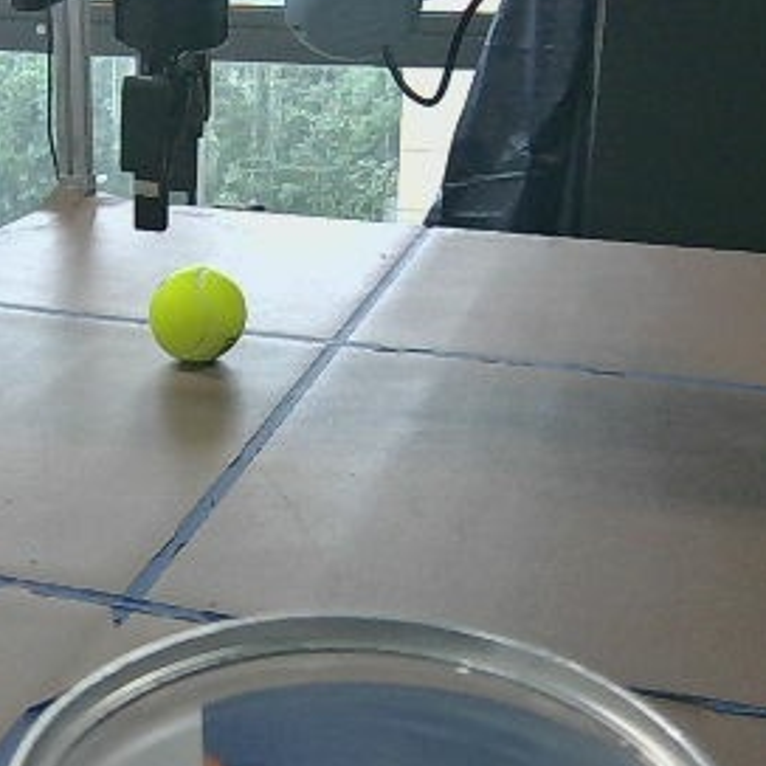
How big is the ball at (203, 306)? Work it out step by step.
True size ≈ 6.8 cm
Edges: (162, 348), (232, 278)
Size in pixels = √((232 − 162)² + (348 − 278)²) = 99 px
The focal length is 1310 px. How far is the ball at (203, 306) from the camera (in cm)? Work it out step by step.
Distance = focal length × true size ÷ size in pixels = 1310 × 6.8 ÷ 99 = 90.0 cm
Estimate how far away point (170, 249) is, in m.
1.229
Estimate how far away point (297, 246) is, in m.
1.253
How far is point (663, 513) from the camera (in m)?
0.694
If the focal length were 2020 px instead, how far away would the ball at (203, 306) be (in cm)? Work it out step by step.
Distance = focal length × true size ÷ size in pixels = 2020 × 6.8 ÷ 99 = 138.7 cm
